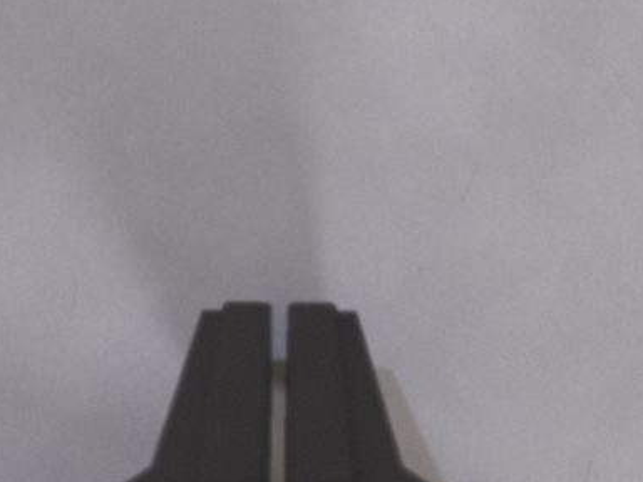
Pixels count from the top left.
Q: What's the camera depth reading for the tray @ x=315, y=141? No need to be exact. Write numbers in words.
A: ninety-seven millimetres
Q: Estimate depth: the surface at x=627, y=19. No need to be exact. Write numbers in words.
A: one hundred millimetres
Q: What's the range from the camera to the surface at x=595, y=347? No need to be exact. Write numbers in words.
A: one hundred six millimetres
